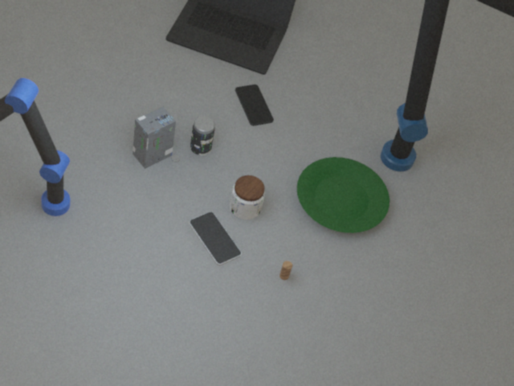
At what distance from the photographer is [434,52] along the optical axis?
244.5 centimetres

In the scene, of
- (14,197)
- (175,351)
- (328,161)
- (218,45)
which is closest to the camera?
(175,351)

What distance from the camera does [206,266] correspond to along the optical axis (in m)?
2.503

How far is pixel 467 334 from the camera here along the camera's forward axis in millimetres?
2494

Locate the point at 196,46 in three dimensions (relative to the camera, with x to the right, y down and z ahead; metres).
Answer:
(-0.187, -0.453, 2.972)

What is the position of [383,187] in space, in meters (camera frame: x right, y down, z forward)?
(0.359, -0.015, 2.726)

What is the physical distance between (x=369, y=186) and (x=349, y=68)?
1.552 ft

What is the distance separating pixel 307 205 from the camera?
2652 mm

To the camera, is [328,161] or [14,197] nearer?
[14,197]

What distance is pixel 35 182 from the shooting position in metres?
2.584

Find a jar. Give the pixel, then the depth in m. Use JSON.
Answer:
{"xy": [202, 135], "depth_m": 2.653}

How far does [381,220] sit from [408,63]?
2.202 feet

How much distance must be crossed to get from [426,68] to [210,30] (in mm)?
814

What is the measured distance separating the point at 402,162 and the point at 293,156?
12.43 inches

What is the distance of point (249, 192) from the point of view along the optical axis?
8.364 ft

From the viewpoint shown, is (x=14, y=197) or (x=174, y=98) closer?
(x=14, y=197)

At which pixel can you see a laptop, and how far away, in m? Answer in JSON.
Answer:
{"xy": [234, 30], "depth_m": 3.038}

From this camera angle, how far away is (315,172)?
8.963 ft

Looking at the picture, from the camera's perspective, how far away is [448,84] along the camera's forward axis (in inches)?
120.17
